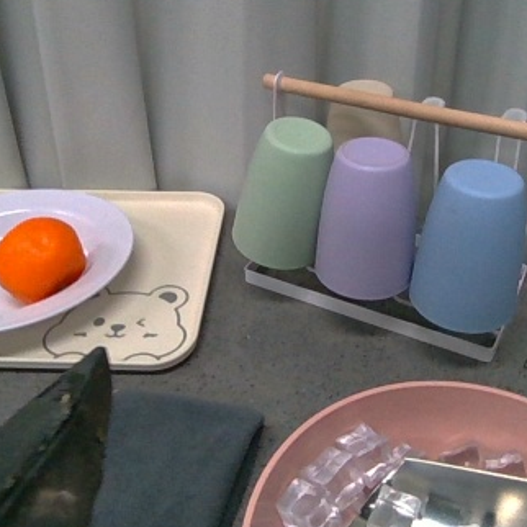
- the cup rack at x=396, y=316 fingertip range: 44.9 cm
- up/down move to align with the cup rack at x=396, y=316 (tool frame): down: 26.9 cm
